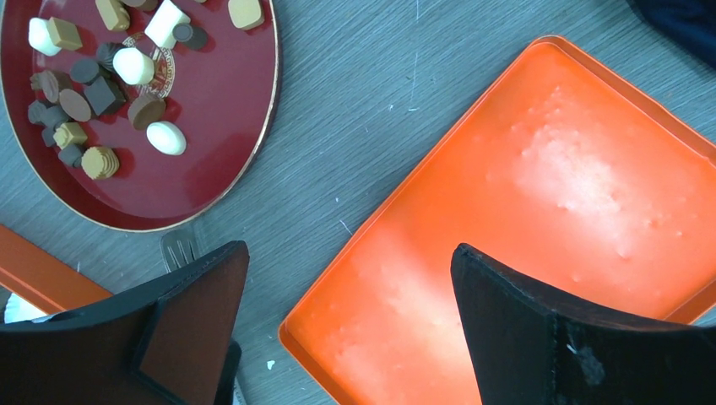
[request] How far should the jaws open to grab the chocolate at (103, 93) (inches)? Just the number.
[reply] 1.3
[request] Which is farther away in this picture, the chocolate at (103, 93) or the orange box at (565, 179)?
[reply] chocolate
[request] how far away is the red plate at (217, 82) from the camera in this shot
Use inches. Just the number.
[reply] 12.7
